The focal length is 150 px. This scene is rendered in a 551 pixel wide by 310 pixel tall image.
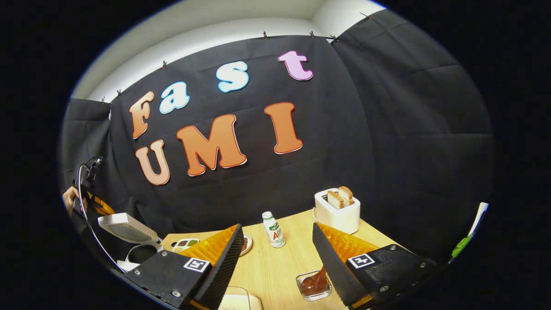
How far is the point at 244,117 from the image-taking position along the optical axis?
78.1 centimetres

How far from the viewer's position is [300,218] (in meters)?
0.724

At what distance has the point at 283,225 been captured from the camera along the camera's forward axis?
2.257 ft

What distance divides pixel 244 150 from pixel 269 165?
0.169m

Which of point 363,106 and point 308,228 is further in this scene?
point 363,106

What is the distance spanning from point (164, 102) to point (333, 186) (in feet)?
4.158

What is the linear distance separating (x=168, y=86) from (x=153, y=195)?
2.858 ft

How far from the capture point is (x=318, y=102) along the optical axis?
0.831 meters

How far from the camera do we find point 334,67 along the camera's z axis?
807 mm

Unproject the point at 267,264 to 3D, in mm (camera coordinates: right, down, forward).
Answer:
(-29, 456, 403)

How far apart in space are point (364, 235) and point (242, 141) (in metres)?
0.784

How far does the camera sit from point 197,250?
78 mm

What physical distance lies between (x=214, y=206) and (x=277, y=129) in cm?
64.2

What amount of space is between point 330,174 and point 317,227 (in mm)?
805

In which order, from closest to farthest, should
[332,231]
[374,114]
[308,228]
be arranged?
1. [332,231]
2. [308,228]
3. [374,114]

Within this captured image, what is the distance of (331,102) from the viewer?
2.699ft

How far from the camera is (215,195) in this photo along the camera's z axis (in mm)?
804

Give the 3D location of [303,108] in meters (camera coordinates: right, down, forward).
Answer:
(0.163, -0.308, 0.830)

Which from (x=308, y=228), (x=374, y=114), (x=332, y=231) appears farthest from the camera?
(x=374, y=114)

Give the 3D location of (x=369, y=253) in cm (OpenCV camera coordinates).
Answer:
(6.3, 7.2, 6.1)

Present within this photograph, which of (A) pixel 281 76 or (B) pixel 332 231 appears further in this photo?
(A) pixel 281 76

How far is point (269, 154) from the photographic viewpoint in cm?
82.4

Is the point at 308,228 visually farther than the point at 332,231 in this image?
Yes
